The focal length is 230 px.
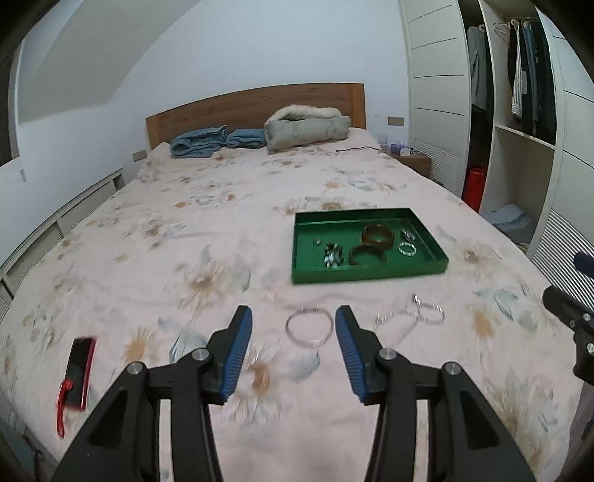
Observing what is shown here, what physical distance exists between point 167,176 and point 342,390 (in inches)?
57.29

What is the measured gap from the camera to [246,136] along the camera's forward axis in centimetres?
142.2

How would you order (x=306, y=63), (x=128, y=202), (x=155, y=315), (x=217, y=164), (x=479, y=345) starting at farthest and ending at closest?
1. (x=306, y=63)
2. (x=217, y=164)
3. (x=128, y=202)
4. (x=155, y=315)
5. (x=479, y=345)

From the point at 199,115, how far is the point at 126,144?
82.7cm

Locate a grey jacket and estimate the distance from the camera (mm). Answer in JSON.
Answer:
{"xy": [307, 126], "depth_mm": 1283}

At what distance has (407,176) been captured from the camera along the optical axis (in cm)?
87.6

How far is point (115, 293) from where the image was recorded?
388 mm

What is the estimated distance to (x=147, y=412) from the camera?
4.7cm

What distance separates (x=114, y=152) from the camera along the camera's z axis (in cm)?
157.0

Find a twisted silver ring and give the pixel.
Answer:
[407, 249]

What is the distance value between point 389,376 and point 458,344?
0.296 m

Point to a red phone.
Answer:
(79, 372)

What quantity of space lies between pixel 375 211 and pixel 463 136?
4.150 feet

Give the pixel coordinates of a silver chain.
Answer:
(418,316)

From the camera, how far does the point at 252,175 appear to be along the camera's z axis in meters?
0.983

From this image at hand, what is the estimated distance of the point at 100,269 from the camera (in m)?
0.469

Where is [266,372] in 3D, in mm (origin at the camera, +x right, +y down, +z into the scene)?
(-39, 169, 257)

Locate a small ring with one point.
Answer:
[317,241]

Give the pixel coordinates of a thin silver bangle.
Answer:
(308, 327)

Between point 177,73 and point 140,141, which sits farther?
point 140,141

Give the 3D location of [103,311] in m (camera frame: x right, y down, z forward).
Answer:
(-0.412, 0.146, 0.341)

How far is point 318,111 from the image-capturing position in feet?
4.401

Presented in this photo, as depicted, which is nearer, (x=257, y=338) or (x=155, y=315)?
(x=257, y=338)
